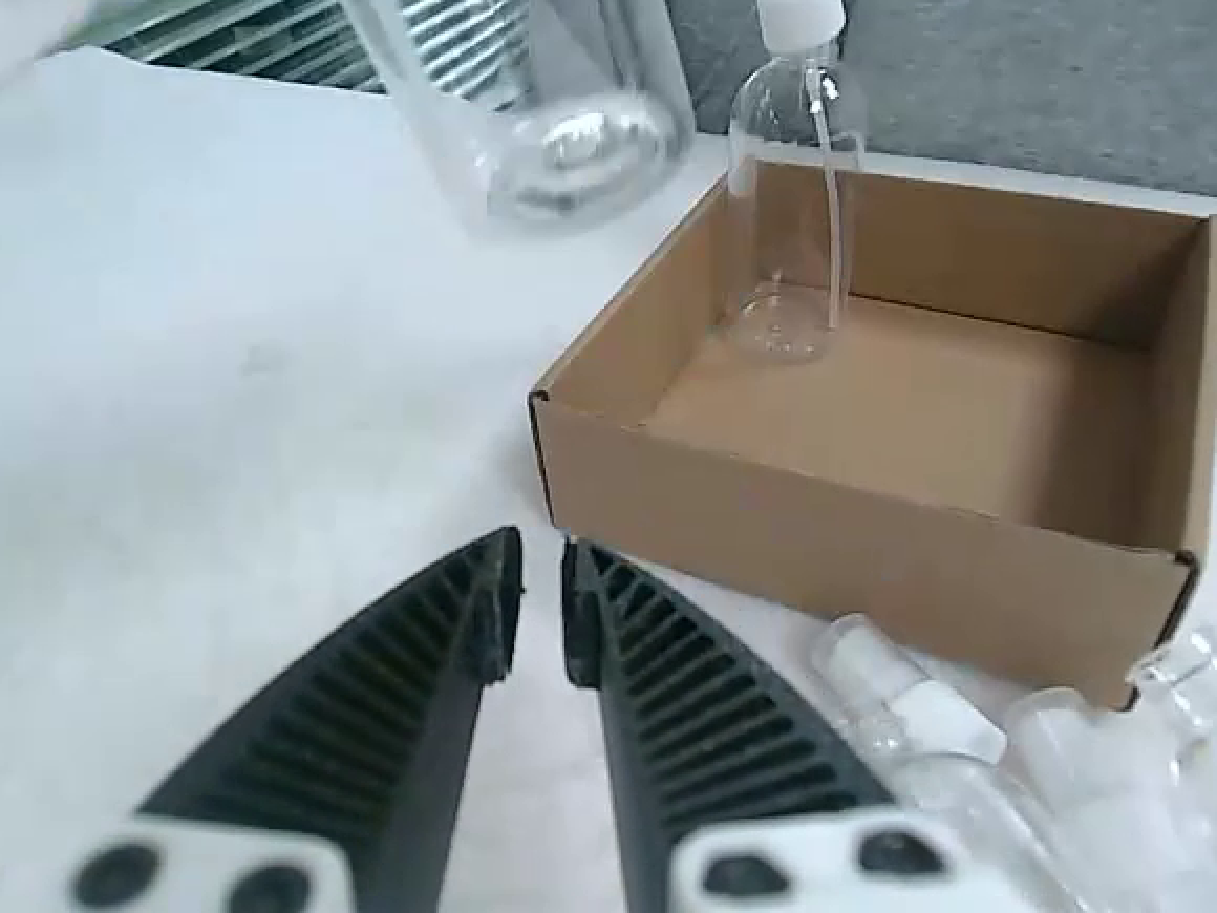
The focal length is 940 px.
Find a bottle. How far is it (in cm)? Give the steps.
Pixel: (802, 112)
Endpoints: (731, 135), (862, 148)
Apparent span = √((862 − 731)² + (148 − 135)²) = 132 px
Actual span ≈ 4.0 cm
Depth = focal length × actual span ÷ apparent span = 940 × 4.0 ÷ 132 = 28.5 cm
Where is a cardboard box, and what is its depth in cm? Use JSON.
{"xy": [983, 477], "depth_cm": 27.7}
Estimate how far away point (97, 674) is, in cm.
25.0
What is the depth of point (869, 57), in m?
0.416
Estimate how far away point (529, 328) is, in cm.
35.6
